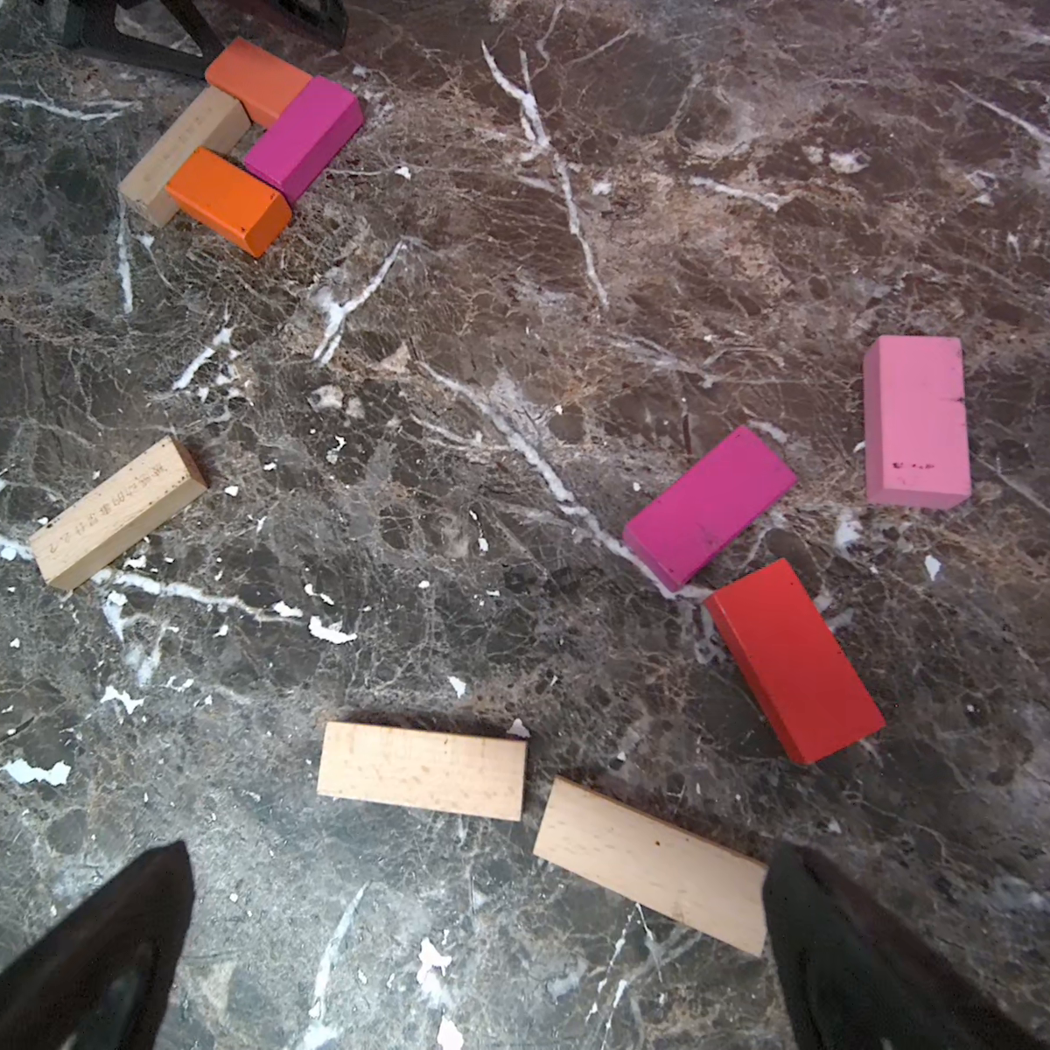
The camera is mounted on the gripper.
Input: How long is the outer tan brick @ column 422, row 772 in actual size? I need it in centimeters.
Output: 7.5 cm
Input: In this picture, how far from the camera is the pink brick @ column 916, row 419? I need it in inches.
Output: 8.6 in
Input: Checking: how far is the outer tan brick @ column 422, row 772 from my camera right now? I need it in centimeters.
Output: 21.2 cm
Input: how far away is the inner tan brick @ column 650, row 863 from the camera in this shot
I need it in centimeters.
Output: 19.4 cm
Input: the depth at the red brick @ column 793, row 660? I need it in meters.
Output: 0.204 m
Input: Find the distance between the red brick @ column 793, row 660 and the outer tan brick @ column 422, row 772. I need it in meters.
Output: 0.135 m
